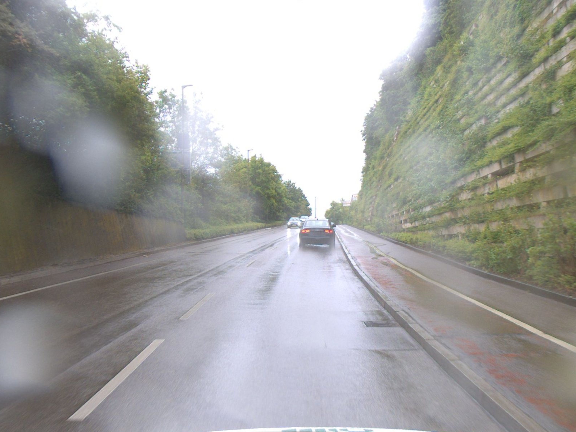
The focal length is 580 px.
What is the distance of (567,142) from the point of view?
1279 centimetres

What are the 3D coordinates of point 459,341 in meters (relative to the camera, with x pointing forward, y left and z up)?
(6.62, -1.97, -1.36)

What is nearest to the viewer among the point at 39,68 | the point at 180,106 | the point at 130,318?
the point at 130,318

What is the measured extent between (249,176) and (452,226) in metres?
46.8

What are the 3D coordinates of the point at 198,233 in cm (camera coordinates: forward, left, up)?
(3284, 506, -92)

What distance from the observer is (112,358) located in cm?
619

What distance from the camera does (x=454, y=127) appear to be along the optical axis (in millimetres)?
28122

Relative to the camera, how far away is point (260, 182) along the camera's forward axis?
2790 inches

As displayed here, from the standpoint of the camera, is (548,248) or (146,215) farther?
(146,215)

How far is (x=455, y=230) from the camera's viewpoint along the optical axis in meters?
21.3

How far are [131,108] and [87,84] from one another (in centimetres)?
147

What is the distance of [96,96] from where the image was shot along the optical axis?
13935mm

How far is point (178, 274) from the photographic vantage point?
1537 centimetres

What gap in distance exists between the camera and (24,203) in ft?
48.7

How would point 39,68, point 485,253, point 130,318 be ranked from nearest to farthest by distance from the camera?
1. point 130,318
2. point 39,68
3. point 485,253

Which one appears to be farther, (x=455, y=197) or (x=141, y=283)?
(x=455, y=197)

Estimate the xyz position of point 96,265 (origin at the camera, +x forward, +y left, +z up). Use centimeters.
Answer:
(1717, 563, -139)

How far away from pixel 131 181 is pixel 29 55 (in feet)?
39.1

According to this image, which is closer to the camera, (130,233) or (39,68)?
(39,68)

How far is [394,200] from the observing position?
42.2 meters

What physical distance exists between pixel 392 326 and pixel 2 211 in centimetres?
996

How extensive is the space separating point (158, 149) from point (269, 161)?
44578 millimetres

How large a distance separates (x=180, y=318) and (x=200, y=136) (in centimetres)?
3612
